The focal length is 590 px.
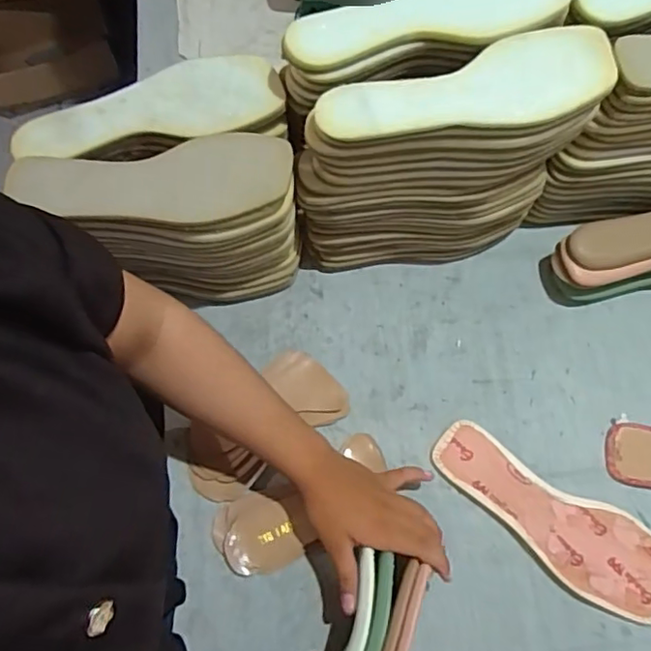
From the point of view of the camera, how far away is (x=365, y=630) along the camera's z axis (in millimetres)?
496

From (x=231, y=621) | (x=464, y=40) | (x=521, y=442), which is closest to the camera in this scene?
(x=464, y=40)

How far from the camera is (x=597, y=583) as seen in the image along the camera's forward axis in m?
0.570

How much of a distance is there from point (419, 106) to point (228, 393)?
10.83 inches

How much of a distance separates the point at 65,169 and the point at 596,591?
0.601 metres

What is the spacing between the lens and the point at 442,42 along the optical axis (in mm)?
487

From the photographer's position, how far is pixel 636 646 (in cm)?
56.5

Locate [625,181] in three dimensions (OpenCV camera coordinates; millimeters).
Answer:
(310, -151, 622)

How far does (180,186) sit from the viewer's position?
19.02 inches

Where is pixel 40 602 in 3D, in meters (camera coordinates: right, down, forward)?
(-0.111, 0.107, 0.228)

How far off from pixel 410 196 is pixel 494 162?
0.264 feet

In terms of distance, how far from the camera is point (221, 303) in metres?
0.646

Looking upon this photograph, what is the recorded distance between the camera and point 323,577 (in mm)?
570

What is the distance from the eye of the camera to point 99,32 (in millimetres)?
1527

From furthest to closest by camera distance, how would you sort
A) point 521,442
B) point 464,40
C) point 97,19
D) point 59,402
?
1. point 97,19
2. point 521,442
3. point 464,40
4. point 59,402

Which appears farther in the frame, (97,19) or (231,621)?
(97,19)

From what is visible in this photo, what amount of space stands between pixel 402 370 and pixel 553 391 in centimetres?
15.9

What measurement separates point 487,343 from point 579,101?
27.9cm

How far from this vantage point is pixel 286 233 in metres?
0.553

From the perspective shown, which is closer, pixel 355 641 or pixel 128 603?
pixel 128 603

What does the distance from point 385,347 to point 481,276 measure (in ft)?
0.478

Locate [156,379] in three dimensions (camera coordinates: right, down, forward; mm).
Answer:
(-129, 41, 441)
